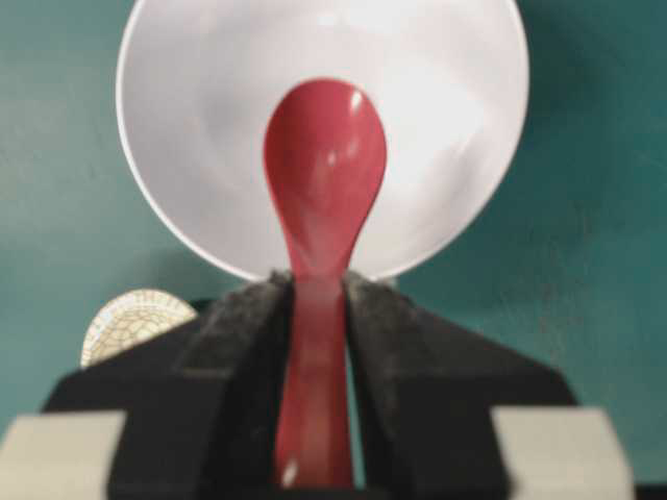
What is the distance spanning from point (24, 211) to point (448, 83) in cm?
21.6

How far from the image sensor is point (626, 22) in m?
0.29

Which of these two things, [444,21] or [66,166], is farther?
[66,166]

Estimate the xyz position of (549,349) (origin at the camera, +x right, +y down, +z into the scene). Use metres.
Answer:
(0.096, 0.039, 0.296)

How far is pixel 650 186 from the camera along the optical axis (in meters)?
0.29

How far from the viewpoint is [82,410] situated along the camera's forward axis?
7.9cm

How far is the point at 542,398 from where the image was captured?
82 millimetres

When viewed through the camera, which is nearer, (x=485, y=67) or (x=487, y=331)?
(x=485, y=67)

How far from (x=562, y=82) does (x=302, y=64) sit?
0.11 m

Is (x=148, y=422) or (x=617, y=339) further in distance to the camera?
(x=617, y=339)

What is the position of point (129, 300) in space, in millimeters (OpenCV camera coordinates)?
(-86, 18, 292)

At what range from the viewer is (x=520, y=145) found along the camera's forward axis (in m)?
0.30

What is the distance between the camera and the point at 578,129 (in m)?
0.29

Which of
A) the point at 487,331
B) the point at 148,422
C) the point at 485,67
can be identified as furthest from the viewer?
the point at 487,331

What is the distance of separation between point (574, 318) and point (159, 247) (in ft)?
0.63

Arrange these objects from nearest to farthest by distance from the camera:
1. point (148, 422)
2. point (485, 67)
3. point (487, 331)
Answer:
point (148, 422)
point (485, 67)
point (487, 331)

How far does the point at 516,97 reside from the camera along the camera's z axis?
0.23 meters

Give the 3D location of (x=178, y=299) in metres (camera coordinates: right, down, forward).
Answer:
(-0.065, 0.017, 0.293)

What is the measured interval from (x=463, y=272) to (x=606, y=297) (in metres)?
0.06

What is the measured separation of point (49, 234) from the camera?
0.34m

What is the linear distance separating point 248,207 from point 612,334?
16.5cm

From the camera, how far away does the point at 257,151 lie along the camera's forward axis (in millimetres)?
294
